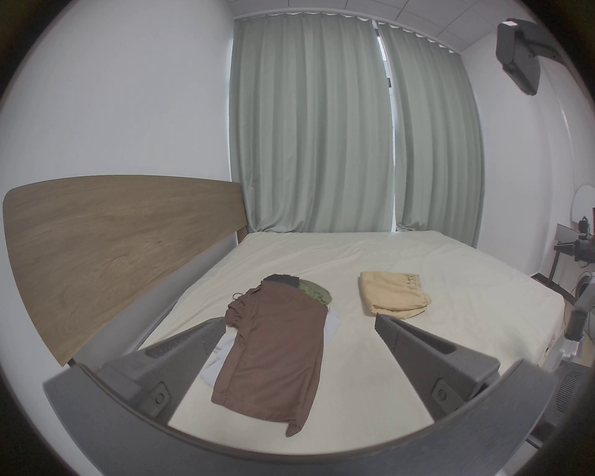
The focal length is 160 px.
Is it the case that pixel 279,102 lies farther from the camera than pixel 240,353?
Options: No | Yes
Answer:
Yes
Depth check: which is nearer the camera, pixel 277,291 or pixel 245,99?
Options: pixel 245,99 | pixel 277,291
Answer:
pixel 277,291
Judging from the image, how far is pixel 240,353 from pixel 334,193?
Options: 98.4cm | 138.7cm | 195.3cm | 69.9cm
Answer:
138.7cm
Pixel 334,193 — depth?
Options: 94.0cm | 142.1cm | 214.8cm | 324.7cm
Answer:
142.1cm
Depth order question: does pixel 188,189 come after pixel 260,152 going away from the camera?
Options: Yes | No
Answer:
No
